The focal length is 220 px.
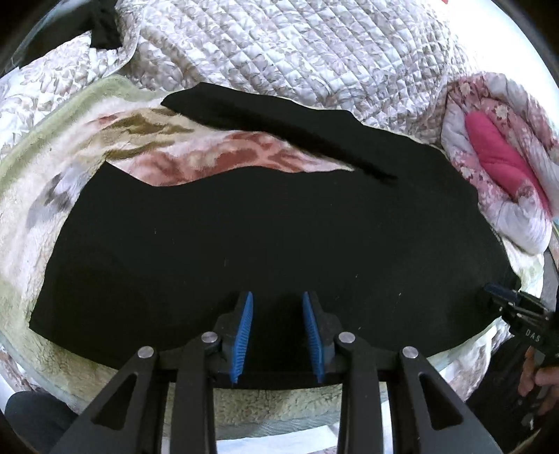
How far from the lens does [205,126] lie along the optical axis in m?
0.258

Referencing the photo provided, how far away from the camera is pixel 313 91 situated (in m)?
0.378

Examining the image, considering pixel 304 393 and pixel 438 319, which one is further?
pixel 438 319

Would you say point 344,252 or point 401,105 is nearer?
point 344,252

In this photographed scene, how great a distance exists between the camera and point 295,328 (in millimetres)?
121

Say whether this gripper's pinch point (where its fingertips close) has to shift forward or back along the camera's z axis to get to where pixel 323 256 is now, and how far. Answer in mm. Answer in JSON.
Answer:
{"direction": "forward", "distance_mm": 25}

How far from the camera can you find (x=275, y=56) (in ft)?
1.059

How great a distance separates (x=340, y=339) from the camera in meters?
0.076

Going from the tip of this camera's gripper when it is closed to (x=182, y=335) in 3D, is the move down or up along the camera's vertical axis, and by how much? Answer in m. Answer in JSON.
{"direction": "down", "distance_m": 0.019}

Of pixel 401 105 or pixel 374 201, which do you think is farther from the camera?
pixel 401 105

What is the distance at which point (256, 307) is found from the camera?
0.409ft

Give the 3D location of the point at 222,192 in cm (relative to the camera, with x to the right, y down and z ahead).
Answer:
(-4.6, -4.0, 17.5)

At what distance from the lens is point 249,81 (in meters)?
0.356

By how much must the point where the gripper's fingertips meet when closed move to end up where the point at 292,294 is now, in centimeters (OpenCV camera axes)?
(1.1, 0.0, 0.3)

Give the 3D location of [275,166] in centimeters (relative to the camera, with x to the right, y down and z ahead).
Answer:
(-0.1, -7.7, 21.7)

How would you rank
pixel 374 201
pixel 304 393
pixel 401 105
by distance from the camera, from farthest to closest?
pixel 401 105
pixel 374 201
pixel 304 393

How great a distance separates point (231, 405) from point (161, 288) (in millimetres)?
80

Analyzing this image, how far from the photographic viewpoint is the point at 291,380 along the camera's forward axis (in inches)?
4.06

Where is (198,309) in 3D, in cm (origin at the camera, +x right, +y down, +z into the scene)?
(-4.6, 4.1, 11.5)

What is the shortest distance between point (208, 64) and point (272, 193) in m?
0.366

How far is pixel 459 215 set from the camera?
0.232 m

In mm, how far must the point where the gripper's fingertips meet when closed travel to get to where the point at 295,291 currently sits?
14

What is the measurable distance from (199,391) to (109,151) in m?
0.221

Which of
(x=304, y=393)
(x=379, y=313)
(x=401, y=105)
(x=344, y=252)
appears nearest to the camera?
(x=304, y=393)

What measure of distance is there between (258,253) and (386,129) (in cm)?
51.8

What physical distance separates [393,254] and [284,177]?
0.124 m

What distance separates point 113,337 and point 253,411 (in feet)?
0.301
